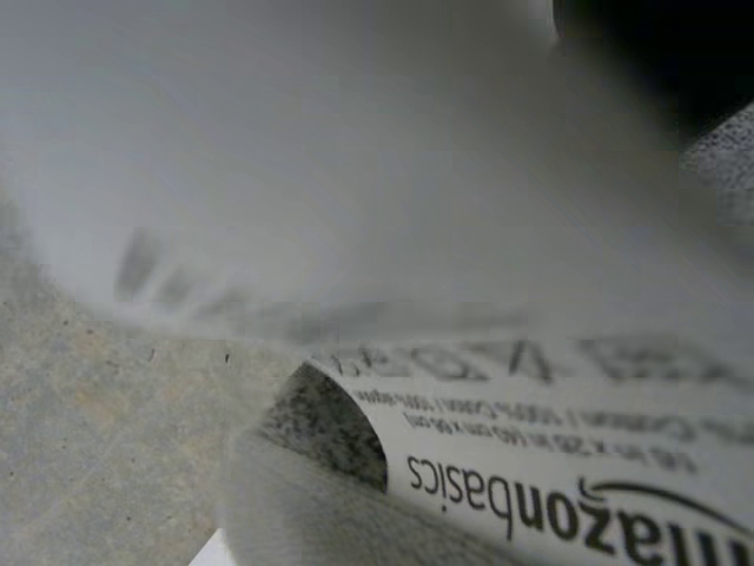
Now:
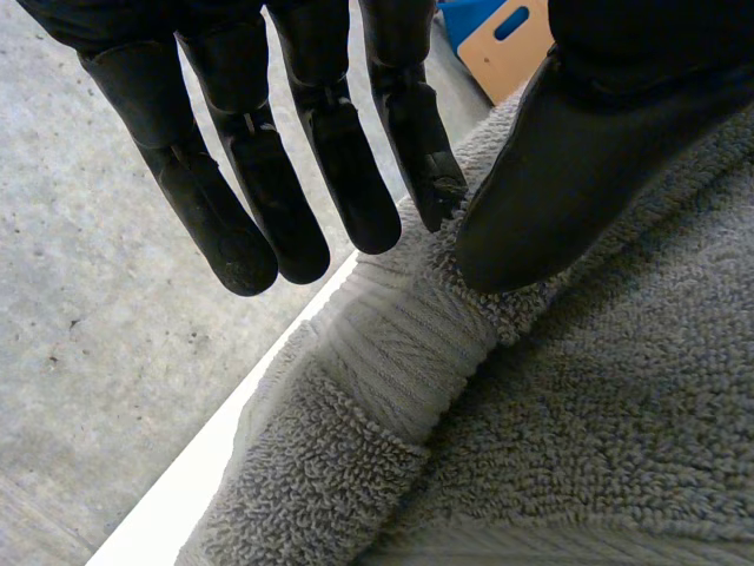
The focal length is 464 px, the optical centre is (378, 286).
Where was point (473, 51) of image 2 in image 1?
out of view
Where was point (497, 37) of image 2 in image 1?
out of view
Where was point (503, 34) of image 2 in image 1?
out of view
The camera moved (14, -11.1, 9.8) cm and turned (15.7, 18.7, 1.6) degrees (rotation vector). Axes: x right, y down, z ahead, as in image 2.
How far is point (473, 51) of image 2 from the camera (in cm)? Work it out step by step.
Match in image 1: out of view, so can't triangulate
Depth ≈ 110.5 cm
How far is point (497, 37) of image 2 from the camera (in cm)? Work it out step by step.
Match in image 1: out of view, so can't triangulate
Depth ≈ 107.2 cm
